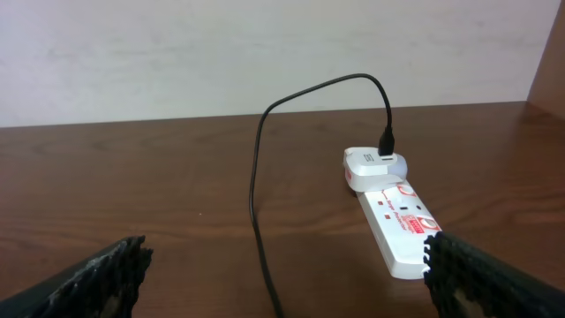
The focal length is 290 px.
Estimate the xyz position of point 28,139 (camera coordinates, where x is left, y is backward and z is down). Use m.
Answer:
(0.524, -0.591, -0.039)

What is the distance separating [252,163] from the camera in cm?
45.0

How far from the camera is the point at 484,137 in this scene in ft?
1.519

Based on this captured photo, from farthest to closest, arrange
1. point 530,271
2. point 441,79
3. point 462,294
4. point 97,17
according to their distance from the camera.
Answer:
point 441,79 → point 97,17 → point 530,271 → point 462,294

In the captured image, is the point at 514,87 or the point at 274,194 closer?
the point at 274,194

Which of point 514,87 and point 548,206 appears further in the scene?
point 514,87

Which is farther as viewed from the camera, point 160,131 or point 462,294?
point 160,131

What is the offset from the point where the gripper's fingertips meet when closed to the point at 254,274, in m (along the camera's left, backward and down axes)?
(0.024, -0.184, 0.079)

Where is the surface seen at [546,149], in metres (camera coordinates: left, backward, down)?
(-0.392, -0.418, -0.012)

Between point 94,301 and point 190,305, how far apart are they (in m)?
0.209

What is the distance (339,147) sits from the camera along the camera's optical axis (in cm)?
46.9

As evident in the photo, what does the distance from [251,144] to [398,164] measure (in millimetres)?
254

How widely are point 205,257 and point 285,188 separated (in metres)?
0.139

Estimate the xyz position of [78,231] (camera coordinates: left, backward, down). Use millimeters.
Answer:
(247, -348, 91)

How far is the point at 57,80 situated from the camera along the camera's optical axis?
56.0 centimetres

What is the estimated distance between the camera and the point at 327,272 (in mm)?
273

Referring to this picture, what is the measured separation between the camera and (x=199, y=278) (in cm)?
27.8

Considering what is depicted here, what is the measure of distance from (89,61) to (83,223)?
346mm

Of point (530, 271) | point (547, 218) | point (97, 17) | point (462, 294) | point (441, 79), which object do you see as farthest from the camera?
point (441, 79)

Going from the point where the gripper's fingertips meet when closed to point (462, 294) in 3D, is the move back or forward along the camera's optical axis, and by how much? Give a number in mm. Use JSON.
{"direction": "back", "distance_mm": 22}

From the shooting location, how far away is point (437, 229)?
28.0 centimetres

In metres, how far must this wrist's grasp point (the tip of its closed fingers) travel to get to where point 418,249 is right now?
0.214

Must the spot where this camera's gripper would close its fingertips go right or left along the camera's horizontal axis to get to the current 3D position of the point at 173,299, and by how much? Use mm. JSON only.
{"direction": "left", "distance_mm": 98}

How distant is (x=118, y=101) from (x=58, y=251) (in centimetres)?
35.4

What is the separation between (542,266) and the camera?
0.261 meters

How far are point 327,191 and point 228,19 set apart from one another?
1.180 feet

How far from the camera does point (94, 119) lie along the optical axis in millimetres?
605
